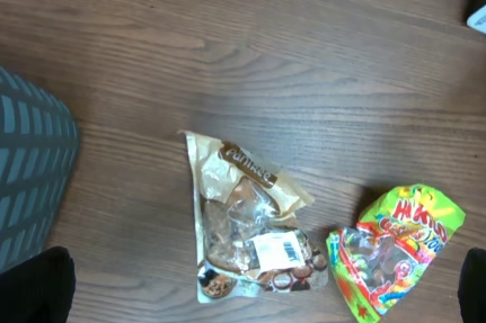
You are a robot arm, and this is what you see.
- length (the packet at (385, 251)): 15 cm
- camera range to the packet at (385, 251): 40 cm
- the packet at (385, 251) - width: 9 cm
